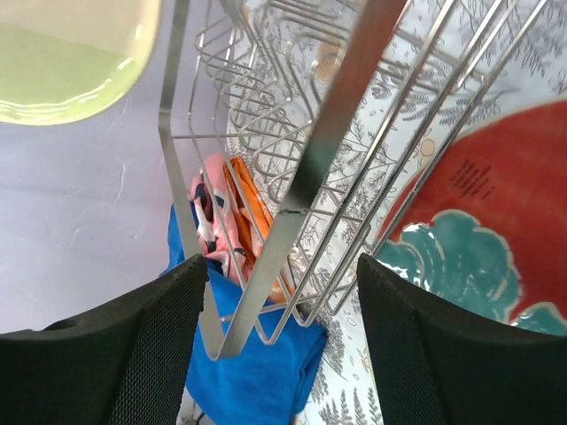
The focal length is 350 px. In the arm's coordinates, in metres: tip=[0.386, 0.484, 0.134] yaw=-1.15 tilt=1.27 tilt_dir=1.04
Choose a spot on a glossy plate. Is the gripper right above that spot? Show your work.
Glossy plate: at (479, 238)
Going straight down, the gripper lands at: (280, 261)
Gap right in the image ≈ 0.027 m
Gap up in the image ≈ 0.010 m
Image right, in the arm's axes = (cos(yaw), sin(yaw)) = (cos(-1.15), sin(-1.15)) = (0.408, -0.913)
Image up, in the arm's axes = (-sin(yaw), cos(yaw)) = (0.913, 0.408)
Move = gap right × image right + gap up × image up = 0.027 × (0.408, -0.913) + 0.010 × (0.913, 0.408) = (0.020, -0.021) m
New position = tip + move = (0.386, 0.484) + (0.020, -0.021) = (0.406, 0.463) m
Distance to move = √(0.020² + (-0.021)²) = 0.029 m
Lined up (within 0.02 m)? 0.029 ≥ 0.02, so no
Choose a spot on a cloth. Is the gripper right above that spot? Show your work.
Cloth: at (260, 387)
Going straight down, the gripper lands at: (280, 261)
Gap right in the image ≈ -0.184 m
Gap up in the image ≈ -0.146 m
Image right, in the arm's axes = (cos(yaw), sin(yaw)) = (cos(-1.15), sin(-1.15)) = (0.408, -0.913)
Image up, in the arm's axes = (-sin(yaw), cos(yaw)) = (0.913, 0.408)
Move = gap right × image right + gap up × image up = -0.184 × (0.408, -0.913) + (-0.146) × (0.913, 0.408) = (-0.208, 0.108) m
New position = tip + move = (0.386, 0.484) + (-0.208, 0.108) = (0.178, 0.592) m
Distance to move = √((-0.208)² + 0.108²) = 0.234 m
Lined up (within 0.02 m)? 0.234 ≥ 0.02, so no
